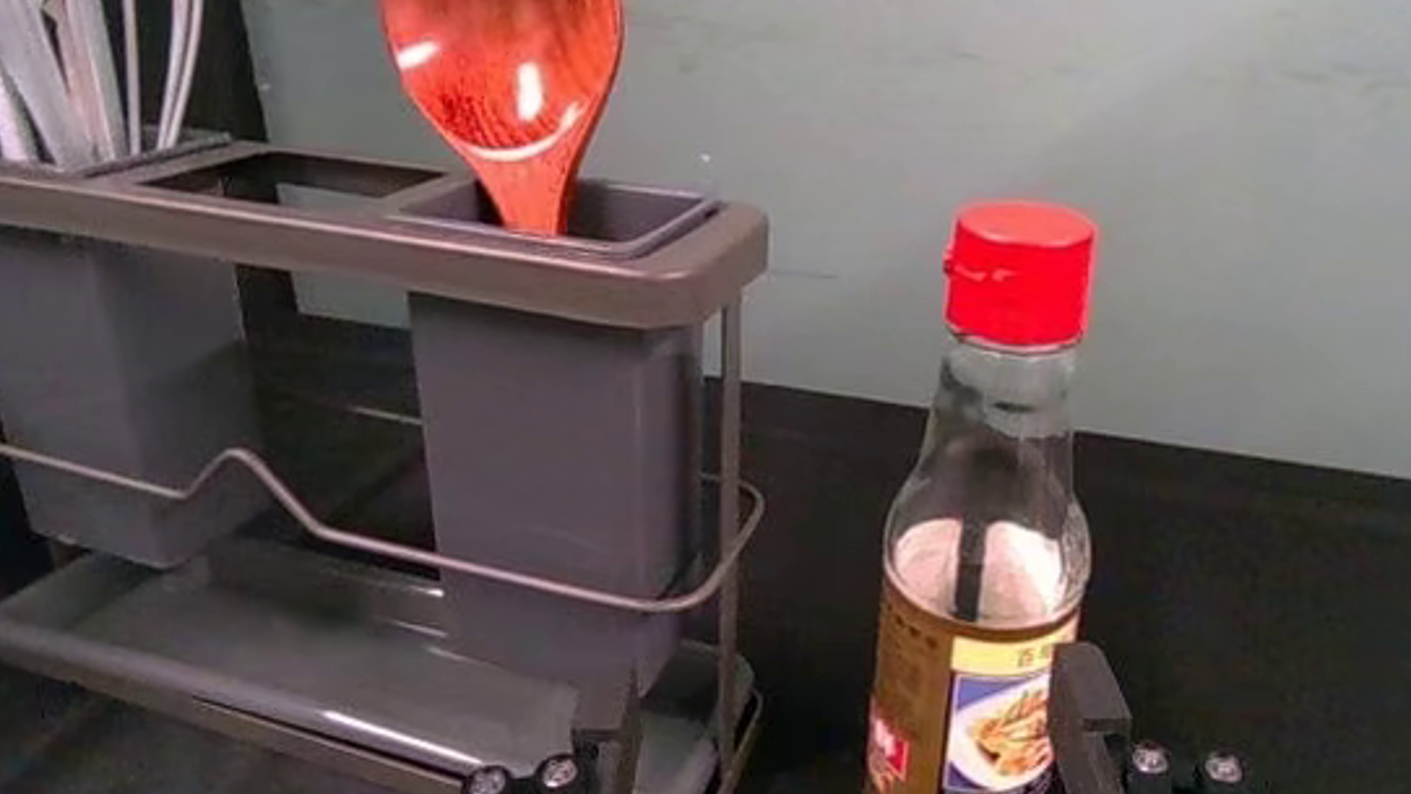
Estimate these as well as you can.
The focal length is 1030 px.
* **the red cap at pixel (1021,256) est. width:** 2.9 cm
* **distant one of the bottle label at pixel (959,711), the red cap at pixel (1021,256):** The bottle label
